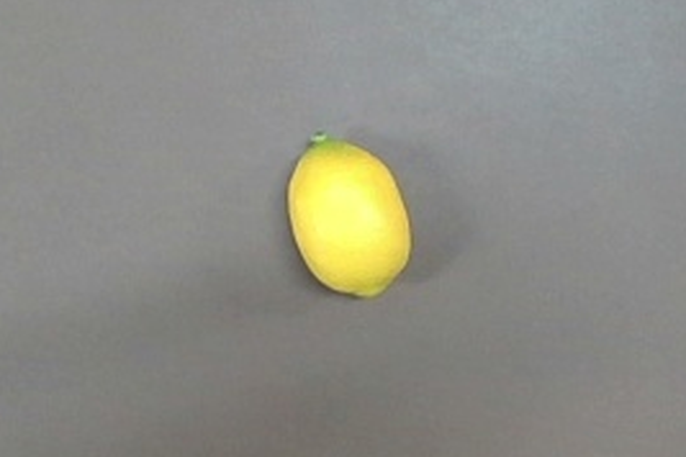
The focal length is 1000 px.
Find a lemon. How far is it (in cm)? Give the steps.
Position in the image: (350, 224)
Endpoints: (320, 134), (375, 297)
Span in the image = √((375 − 320)² + (297 − 134)²) = 172 px
Actual span ≈ 9.3 cm
Distance from the camera = focal length × actual span / span in the image = 1000 × 9.3 / 172 = 54.1 cm
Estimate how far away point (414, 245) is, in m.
0.580
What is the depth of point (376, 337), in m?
0.592
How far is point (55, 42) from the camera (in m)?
0.557
